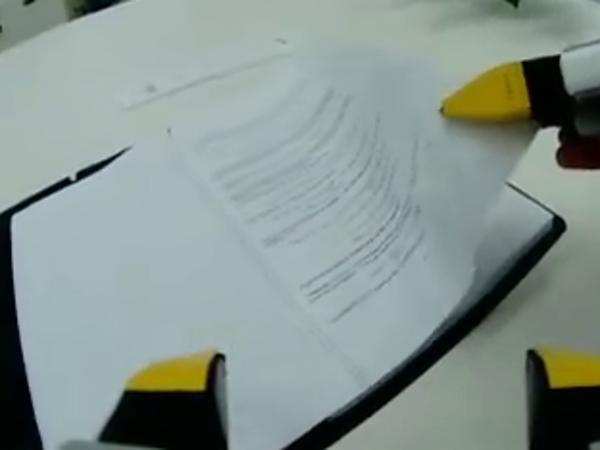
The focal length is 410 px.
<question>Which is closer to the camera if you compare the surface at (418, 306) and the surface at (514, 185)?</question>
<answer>surface at (418, 306)</answer>
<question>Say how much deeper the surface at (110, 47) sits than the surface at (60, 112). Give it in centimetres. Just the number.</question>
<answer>14.9</answer>
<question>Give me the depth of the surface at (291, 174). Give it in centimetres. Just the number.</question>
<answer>31.5</answer>
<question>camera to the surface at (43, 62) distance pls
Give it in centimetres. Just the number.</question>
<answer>61.1</answer>
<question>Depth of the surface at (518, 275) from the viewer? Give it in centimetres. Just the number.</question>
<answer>24.0</answer>
